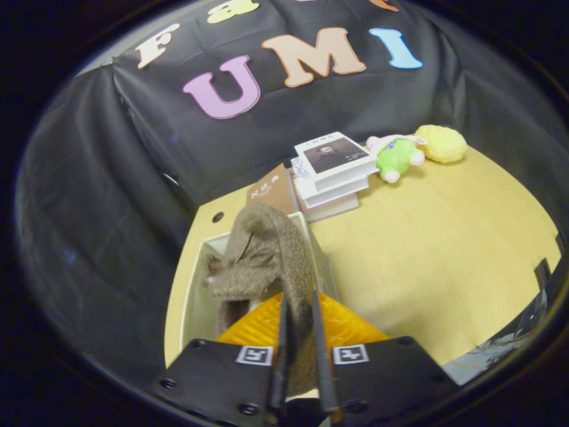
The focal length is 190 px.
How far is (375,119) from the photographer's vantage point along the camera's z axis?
679 millimetres

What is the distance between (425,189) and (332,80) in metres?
0.59

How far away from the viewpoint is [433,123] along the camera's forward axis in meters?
0.62

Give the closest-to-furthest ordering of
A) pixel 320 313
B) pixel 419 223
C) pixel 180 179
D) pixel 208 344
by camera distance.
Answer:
pixel 208 344
pixel 320 313
pixel 419 223
pixel 180 179

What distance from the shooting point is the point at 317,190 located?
445 mm

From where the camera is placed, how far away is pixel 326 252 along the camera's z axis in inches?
16.00

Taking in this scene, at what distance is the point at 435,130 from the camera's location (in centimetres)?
43.6

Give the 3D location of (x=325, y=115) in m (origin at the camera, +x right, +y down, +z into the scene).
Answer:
(0.157, -0.466, 0.700)

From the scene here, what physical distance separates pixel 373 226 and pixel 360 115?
23.18 inches

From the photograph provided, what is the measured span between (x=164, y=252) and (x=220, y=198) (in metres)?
0.37

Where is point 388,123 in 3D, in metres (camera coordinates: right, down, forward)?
(0.441, -0.464, 0.677)

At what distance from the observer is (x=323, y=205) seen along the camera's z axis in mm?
461

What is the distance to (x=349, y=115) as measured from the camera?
68.6cm

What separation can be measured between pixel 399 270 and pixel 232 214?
547 millimetres

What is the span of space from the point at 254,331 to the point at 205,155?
900 millimetres

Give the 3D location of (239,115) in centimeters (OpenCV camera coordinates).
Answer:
(-19.9, -46.8, 70.6)

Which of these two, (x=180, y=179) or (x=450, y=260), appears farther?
(x=180, y=179)

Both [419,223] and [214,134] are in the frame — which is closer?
[419,223]

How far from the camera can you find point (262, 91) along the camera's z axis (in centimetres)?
63.2

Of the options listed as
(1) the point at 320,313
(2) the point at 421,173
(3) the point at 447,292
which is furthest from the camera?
(2) the point at 421,173

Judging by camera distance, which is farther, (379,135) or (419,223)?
(379,135)

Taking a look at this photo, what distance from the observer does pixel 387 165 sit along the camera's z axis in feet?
1.47

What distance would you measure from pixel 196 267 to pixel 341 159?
414mm
